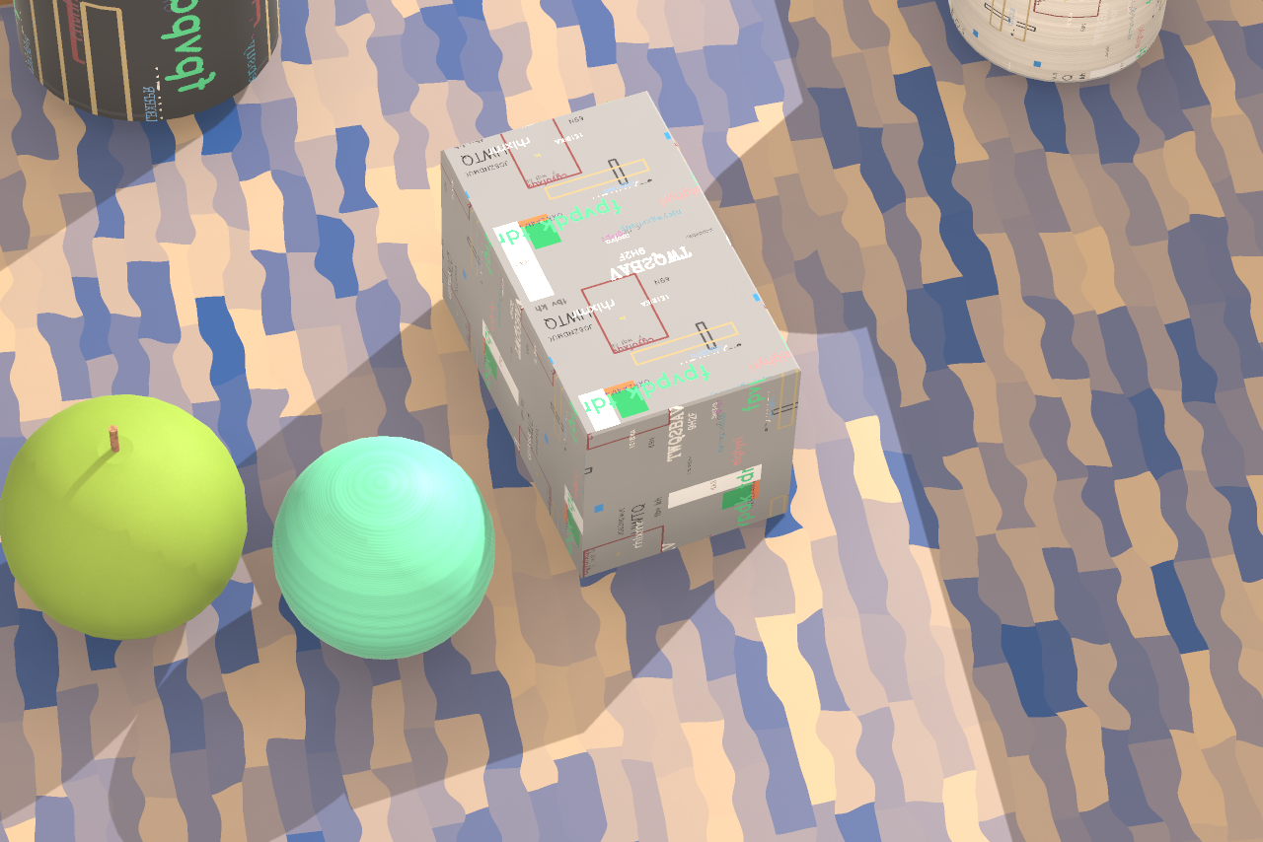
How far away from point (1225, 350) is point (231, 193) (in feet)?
1.079

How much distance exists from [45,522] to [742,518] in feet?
0.716

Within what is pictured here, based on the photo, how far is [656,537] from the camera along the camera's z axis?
1.274m

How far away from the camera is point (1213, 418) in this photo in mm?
1320

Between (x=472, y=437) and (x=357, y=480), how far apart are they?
99 millimetres

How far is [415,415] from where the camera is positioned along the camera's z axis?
131.2 centimetres

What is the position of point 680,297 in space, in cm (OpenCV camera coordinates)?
(1.5, -3.7, 125.0)

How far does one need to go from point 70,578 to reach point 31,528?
0.019 m

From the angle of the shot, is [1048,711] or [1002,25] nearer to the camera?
[1048,711]

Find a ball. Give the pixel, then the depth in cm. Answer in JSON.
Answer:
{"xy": [384, 547], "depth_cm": 120.7}

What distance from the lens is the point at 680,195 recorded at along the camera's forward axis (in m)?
1.274

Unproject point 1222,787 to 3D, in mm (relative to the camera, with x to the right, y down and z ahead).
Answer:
(176, 109, 1237)

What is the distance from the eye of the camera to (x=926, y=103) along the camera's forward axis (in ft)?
4.587

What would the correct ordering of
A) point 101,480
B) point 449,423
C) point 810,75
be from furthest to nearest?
point 810,75
point 449,423
point 101,480

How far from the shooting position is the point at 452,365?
52.15 inches

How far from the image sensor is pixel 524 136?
1.287 metres

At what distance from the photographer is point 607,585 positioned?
4.182 feet

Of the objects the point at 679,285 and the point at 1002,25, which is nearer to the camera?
the point at 679,285
